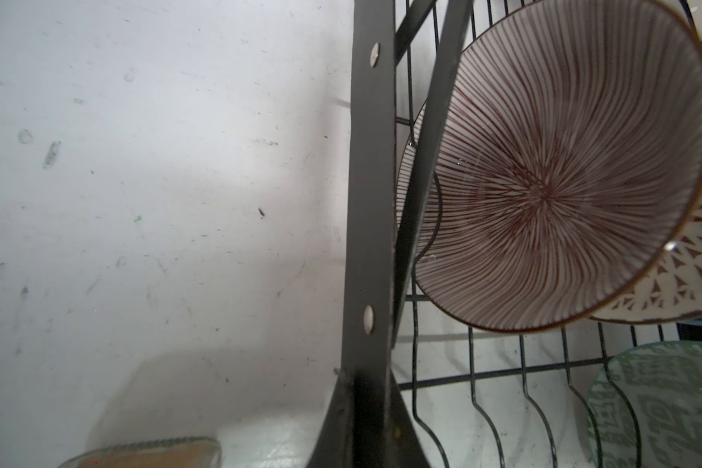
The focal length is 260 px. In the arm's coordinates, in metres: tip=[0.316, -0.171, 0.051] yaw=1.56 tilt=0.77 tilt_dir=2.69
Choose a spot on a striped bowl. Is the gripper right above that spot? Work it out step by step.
Striped bowl: pixel (560, 173)
Going straight down, the gripper lands at: (330, 353)
Error right in the picture ≈ 0.081 m
Error up in the picture ≈ 0.075 m
Picture right, in the arm's axes = (cos(yaw), sin(yaw)) = (cos(1.56), sin(1.56)) = (0.011, 1.000)
Picture up, in the arm's axes = (-sin(yaw), cos(yaw)) = (-1.000, 0.011)
Move = error right × picture right + error up × picture up = 0.081 × (0.011, 1.000) + 0.075 × (-1.000, 0.011) = (-0.074, 0.082) m
Target = tip + move = (0.316, -0.171) + (-0.074, 0.082) = (0.242, -0.089) m
Length of the move = √((-0.074)² + 0.082²) = 0.110 m
Lined up (within 0.02 m)? 0.110 ≥ 0.02, so no
